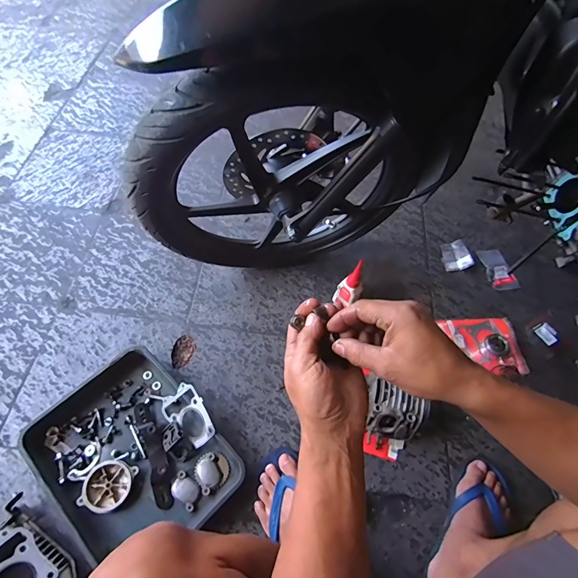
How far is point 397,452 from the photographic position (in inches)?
28.10

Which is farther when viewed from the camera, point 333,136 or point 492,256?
point 492,256

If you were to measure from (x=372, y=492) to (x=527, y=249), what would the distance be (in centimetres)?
75.7

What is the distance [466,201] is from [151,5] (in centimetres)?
151.9

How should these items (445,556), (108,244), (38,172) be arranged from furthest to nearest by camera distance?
(38,172) → (108,244) → (445,556)

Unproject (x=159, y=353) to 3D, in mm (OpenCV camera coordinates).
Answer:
(-288, 144, 784)

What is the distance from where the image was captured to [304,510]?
30.9 centimetres

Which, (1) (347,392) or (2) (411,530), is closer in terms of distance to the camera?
(1) (347,392)

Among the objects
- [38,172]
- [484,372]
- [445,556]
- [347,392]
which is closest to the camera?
[484,372]

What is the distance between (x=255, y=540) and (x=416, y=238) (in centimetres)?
83.0

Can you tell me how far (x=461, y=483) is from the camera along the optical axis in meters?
0.674

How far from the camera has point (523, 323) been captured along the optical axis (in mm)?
857

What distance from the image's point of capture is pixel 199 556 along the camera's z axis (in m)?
0.319

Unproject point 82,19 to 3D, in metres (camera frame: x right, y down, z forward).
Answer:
(-0.830, -1.085, 1.417)

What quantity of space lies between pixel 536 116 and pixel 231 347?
66.7 cm

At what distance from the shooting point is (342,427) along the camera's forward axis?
0.329 meters

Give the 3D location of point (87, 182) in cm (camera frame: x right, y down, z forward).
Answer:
(-57.7, -30.4, 100.9)

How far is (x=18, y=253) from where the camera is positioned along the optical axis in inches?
34.78

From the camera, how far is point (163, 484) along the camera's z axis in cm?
66.1

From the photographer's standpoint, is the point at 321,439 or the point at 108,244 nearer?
the point at 321,439

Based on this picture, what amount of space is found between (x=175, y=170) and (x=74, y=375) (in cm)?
49.8

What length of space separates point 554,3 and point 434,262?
1.932 feet

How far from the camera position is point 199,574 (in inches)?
11.72
